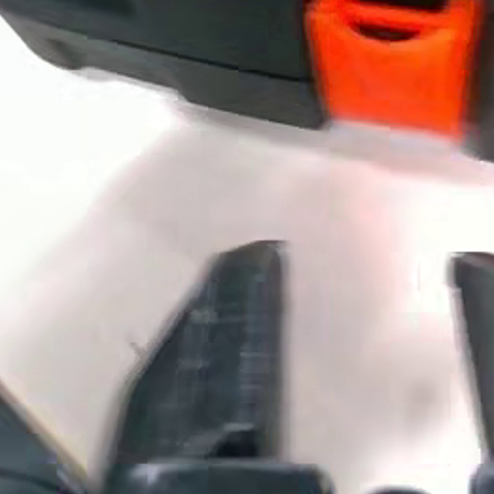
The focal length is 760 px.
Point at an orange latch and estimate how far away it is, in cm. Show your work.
Position in the image: (394, 67)
Edges: (311, 41), (470, 66)
Span in pixels = sqrt((470 - 311)^2 + (66 - 41)^2) = 161 px
Actual span ≈ 2.8 cm
Distance = focal length * actual span / span in pixels = 760 * 2.8 / 161 = 13.2 cm
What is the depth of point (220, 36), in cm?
14.7
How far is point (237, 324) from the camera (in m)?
0.080
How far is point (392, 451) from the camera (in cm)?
14.7
